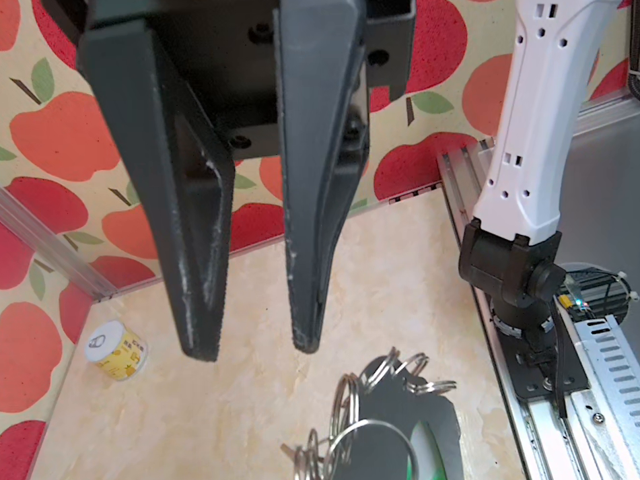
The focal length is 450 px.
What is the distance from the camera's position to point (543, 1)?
1.138 feet

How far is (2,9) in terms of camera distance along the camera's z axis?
23.87 inches

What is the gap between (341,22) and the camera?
11.2 centimetres

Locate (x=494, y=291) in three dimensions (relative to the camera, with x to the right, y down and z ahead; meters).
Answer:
(0.170, 0.049, 0.442)

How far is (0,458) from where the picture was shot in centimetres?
67.7

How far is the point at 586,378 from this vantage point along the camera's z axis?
455 mm

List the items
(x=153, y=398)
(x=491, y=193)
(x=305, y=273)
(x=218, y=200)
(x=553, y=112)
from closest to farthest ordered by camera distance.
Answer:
(x=305, y=273) < (x=218, y=200) < (x=553, y=112) < (x=491, y=193) < (x=153, y=398)

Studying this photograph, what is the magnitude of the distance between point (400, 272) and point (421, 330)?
0.098 metres

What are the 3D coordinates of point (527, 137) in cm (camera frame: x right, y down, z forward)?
(16.9, -7.6, 38.1)

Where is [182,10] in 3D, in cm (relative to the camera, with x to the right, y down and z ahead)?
(-3.5, -5.3, 11.8)

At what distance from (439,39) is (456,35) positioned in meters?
0.023

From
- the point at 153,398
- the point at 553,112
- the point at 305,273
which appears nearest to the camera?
the point at 305,273

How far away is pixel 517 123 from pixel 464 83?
0.328 metres

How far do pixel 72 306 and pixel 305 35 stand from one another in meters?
0.948

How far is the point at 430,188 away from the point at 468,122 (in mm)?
108

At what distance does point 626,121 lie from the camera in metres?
0.659

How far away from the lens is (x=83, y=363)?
79.6 centimetres

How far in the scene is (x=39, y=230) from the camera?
0.848m

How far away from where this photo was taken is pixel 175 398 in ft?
2.160

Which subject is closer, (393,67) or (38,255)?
(393,67)

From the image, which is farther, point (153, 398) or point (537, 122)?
point (153, 398)

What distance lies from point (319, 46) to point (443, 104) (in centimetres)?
63.8

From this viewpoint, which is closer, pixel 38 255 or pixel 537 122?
pixel 537 122
